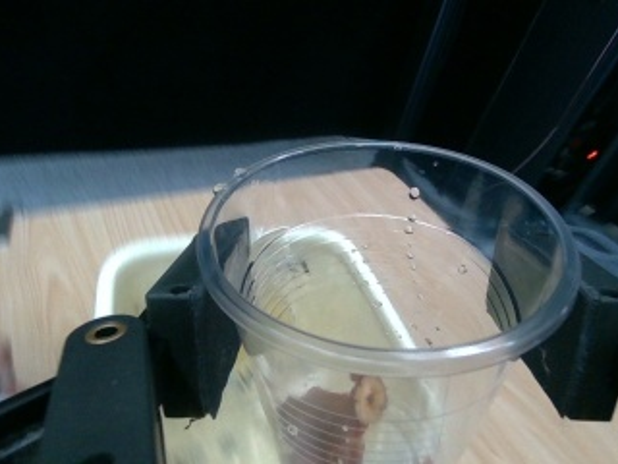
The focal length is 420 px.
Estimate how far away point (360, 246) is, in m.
0.137
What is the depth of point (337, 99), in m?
1.106
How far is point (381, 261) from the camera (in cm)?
13.9
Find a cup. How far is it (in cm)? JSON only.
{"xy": [400, 281], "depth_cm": 14.0}
